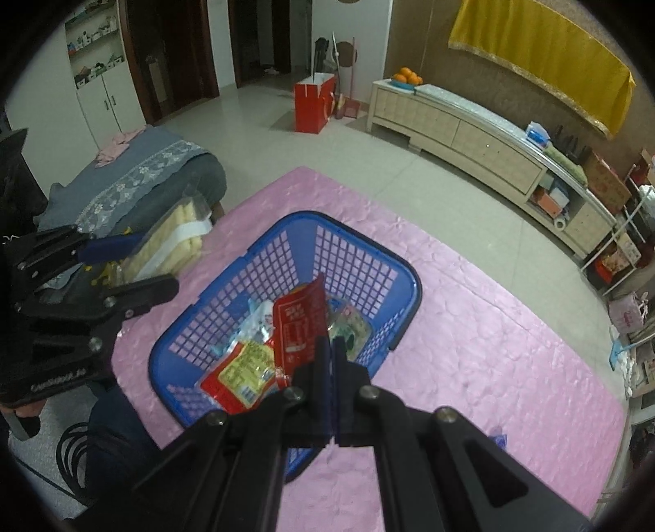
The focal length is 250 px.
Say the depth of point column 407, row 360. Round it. 1 foot
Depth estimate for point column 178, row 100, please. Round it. 7 feet
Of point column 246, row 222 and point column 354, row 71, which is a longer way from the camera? point column 354, row 71
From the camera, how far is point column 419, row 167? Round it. 4 feet
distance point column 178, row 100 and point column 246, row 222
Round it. 11 feet
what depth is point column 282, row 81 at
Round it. 7 feet
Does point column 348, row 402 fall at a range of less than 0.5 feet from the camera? yes
